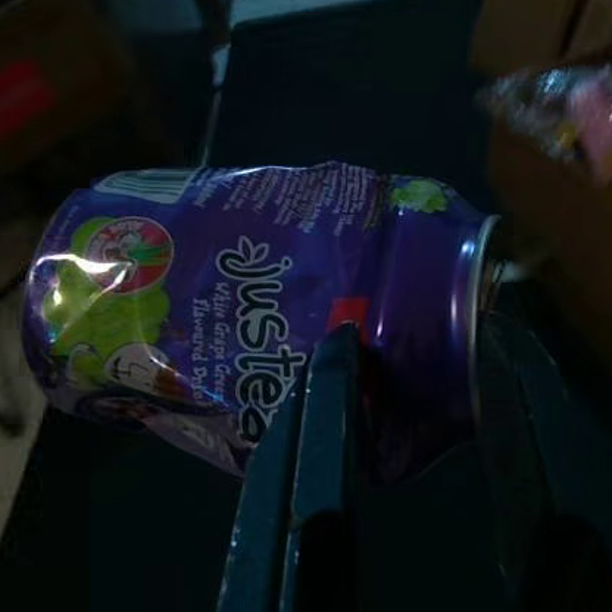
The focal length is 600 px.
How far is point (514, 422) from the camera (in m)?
0.081
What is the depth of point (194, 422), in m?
0.112
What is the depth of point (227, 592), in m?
0.063
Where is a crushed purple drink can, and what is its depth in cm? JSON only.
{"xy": [184, 289], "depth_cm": 11.5}
